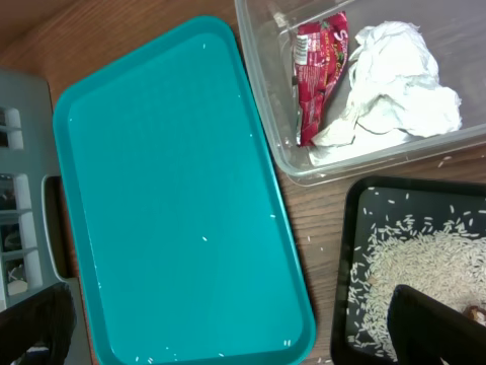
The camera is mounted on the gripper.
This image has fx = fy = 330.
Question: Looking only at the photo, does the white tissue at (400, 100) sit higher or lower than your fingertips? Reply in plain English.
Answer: The white tissue at (400, 100) is higher in the photo.

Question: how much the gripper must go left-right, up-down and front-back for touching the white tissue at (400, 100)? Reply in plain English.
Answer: Looks like 15.2 cm right, 1.5 cm up and 22.7 cm forward.

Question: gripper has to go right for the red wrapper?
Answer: yes

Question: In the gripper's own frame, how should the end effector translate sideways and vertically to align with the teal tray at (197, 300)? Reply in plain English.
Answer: In the end effector's frame, pointing the fingers straight at the teal tray at (197, 300) calls for a shift of 4.0 cm left and 22.5 cm down.

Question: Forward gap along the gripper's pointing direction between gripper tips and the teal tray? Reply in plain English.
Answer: Still 22.9 cm.

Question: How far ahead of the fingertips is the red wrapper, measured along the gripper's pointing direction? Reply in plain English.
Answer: 29.2 cm along the approach axis.

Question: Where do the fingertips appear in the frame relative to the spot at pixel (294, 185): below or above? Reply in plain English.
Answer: In the frame, the fingertips are below the spot at pixel (294, 185).

